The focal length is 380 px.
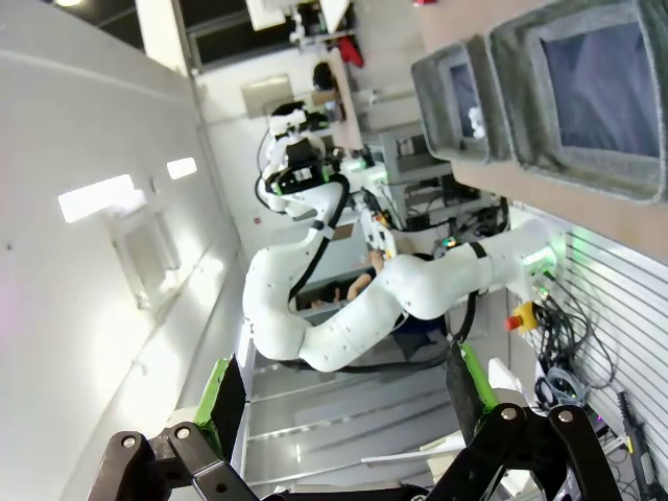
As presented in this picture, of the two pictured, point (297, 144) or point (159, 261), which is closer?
point (297, 144)

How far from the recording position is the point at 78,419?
1.595 meters

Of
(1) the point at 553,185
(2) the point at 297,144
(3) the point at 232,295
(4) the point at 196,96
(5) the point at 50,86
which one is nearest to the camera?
(1) the point at 553,185

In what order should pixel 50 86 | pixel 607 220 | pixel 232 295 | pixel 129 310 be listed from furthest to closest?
1. pixel 232 295
2. pixel 129 310
3. pixel 50 86
4. pixel 607 220

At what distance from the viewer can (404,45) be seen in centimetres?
294.8

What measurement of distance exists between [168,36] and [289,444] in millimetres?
5829

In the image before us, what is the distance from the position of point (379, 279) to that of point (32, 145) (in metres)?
2.069

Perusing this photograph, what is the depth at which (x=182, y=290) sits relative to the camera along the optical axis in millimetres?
3372

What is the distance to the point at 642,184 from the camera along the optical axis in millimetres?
332

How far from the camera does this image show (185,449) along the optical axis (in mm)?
100

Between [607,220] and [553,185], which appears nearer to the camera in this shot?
[607,220]

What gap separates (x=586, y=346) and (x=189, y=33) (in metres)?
6.428

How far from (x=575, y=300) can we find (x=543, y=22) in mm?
606

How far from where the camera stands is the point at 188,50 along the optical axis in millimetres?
5077

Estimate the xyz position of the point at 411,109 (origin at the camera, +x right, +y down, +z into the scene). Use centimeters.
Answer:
(74.5, -139.5, 330.9)

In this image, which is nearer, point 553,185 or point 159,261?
point 553,185

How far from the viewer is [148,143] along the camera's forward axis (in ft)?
10.992

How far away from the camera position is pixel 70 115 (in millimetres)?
2039

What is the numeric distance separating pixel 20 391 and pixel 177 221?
2696 mm

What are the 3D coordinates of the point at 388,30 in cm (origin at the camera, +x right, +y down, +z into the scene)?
(54.4, -217.1, 315.3)

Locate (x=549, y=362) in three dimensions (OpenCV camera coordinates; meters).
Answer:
(0.571, 0.271, 0.863)

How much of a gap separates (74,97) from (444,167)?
2607 mm

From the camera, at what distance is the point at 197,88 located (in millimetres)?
5305
